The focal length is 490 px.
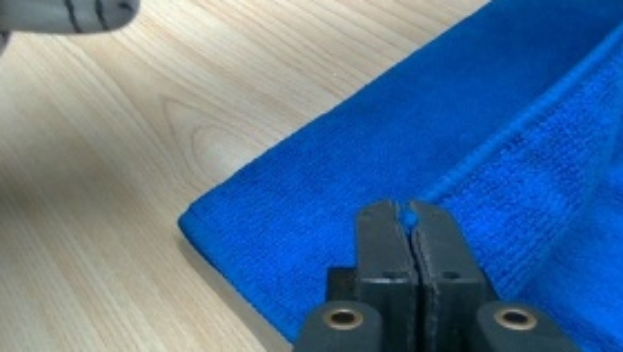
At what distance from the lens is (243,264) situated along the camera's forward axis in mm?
168

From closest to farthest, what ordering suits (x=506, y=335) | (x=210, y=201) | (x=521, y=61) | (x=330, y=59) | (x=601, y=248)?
(x=506, y=335), (x=601, y=248), (x=210, y=201), (x=521, y=61), (x=330, y=59)

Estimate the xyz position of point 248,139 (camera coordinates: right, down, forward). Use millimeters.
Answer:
(-27, -16, 214)

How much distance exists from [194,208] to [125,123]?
0.232 ft

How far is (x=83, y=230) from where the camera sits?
7.63 inches

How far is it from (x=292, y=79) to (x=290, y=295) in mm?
117

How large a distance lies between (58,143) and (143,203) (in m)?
0.061

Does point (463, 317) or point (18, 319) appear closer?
point (463, 317)

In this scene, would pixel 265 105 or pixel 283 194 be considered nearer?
pixel 283 194

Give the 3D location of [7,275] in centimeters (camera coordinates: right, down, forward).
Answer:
(-11.0, 3.7, 18.5)

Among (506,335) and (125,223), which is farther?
(125,223)

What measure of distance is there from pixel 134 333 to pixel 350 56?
0.516ft

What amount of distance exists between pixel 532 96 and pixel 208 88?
0.491ft

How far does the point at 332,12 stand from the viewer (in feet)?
0.889

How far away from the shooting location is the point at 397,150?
0.636 feet

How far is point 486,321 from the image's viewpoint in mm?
65

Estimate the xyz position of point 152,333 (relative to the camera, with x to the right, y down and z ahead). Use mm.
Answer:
(-52, 52, 161)

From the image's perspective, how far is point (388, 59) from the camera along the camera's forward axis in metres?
0.238

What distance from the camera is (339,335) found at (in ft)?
0.211

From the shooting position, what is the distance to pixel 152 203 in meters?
0.197

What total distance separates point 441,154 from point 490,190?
0.224 feet

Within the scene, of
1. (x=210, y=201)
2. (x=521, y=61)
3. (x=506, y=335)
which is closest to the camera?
(x=506, y=335)

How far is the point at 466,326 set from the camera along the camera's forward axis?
0.234 feet
